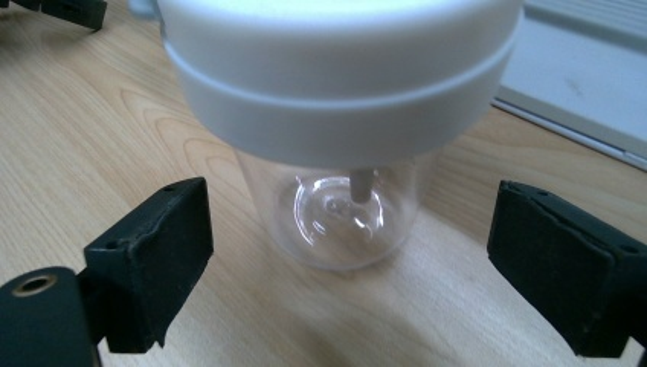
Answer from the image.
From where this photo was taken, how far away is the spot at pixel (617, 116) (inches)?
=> About 6.6 inches.
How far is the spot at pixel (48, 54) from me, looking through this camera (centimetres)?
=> That's 25.7 centimetres.
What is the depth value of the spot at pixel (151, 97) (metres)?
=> Somewhere near 0.221 metres.
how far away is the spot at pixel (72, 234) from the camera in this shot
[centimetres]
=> 16.3 centimetres or so.
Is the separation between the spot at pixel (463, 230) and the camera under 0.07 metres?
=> no
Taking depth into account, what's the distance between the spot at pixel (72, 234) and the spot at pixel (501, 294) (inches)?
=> Roughly 7.9 inches in a straight line.
